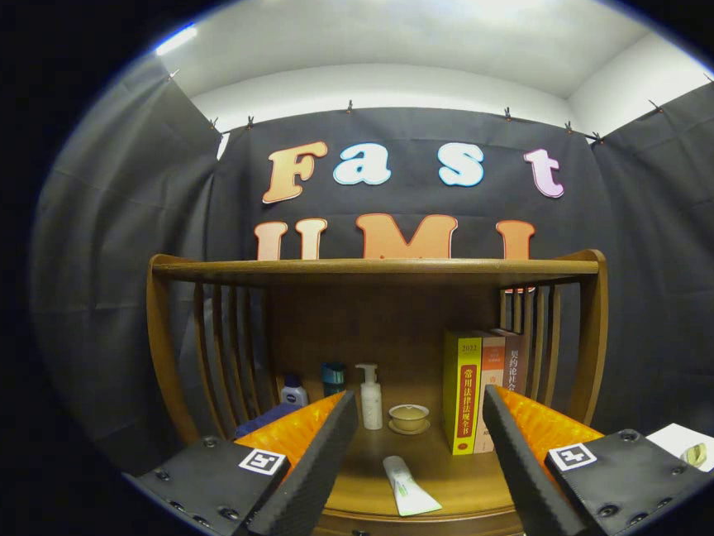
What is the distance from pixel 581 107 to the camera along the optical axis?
3.414 feet

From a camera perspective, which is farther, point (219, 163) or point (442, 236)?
point (219, 163)

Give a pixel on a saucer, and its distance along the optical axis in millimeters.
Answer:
(409,428), 492 millimeters

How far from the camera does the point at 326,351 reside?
2.046 ft

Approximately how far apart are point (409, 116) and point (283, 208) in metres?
0.798

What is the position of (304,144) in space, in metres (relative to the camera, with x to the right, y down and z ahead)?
(-0.303, -0.719, 1.244)

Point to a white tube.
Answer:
(408,488)

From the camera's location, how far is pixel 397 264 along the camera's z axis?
0.829ft

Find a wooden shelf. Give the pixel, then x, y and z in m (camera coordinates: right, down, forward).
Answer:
(379, 269), at (0.021, 0.001, 0.256)

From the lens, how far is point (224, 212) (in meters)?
1.249

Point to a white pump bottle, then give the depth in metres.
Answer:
(372, 399), 0.543 metres

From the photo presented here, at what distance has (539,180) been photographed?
967 millimetres

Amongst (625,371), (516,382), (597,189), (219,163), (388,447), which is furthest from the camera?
(219,163)

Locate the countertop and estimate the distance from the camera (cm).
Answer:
(454,474), 32.4 cm

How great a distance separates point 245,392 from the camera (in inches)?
21.74

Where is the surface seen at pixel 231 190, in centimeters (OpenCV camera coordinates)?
(-67.9, -46.4, 126.9)

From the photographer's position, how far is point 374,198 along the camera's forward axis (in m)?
1.089

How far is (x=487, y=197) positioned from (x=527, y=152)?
15.82 inches

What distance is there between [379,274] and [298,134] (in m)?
1.352

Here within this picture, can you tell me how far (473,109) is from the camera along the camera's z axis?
1157 millimetres

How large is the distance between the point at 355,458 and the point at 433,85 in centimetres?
195.8

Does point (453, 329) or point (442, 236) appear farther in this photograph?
point (442, 236)
